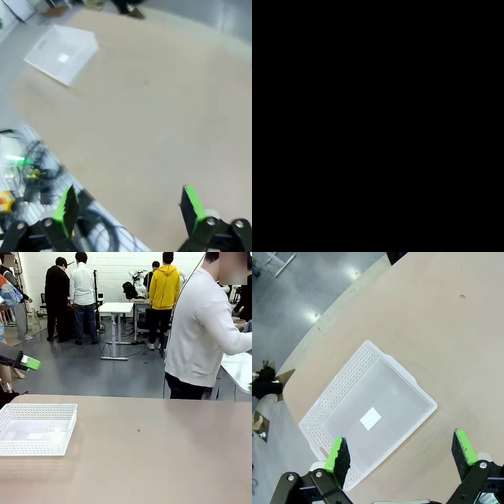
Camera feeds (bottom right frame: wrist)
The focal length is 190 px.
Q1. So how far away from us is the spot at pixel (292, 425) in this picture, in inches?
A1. I'd estimate 67.1 inches.

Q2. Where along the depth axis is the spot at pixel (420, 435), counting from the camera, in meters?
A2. Approximately 0.408 meters.

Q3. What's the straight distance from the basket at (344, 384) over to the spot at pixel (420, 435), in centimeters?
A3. Roughly 22.2 centimeters in a straight line.

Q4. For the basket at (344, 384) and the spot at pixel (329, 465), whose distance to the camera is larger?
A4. The basket at (344, 384) is the more distant one.

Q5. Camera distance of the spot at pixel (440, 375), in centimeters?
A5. 41.2 centimeters, roughly.

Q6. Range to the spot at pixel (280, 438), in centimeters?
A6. It's about 175.3 centimeters away.

